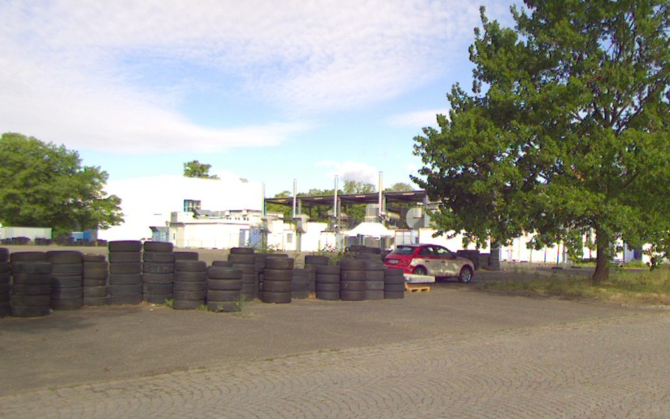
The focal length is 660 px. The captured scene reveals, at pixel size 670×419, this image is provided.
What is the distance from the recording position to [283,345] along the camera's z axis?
8.81m

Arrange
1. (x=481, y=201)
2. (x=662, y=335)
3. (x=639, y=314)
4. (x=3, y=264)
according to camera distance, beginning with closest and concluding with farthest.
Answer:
(x=662, y=335)
(x=3, y=264)
(x=639, y=314)
(x=481, y=201)

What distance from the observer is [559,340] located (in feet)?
32.0

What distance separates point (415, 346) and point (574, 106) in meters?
16.0

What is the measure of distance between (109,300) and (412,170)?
39.1ft

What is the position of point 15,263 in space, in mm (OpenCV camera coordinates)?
(-5607, 927, 12038)

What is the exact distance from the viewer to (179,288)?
44.0ft

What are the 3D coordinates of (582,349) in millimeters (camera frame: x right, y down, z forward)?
(3459, 1878, 8976)

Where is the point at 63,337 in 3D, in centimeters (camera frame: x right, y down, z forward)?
(-363, 165, 913)

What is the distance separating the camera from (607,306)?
49.7 ft

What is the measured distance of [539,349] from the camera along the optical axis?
29.1 feet

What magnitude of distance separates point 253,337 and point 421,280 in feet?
41.1

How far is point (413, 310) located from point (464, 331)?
2381 millimetres

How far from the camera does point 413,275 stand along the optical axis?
21.2 m

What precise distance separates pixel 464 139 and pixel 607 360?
12.1 m

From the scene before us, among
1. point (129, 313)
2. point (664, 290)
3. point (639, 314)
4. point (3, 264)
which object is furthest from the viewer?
point (664, 290)

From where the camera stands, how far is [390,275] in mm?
18066

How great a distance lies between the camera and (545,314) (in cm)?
1329

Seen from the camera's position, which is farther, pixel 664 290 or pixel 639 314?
pixel 664 290

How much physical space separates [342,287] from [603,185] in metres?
9.92

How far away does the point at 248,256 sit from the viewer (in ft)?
51.5

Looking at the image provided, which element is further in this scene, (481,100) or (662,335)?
(481,100)

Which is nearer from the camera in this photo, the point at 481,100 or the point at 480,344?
the point at 480,344
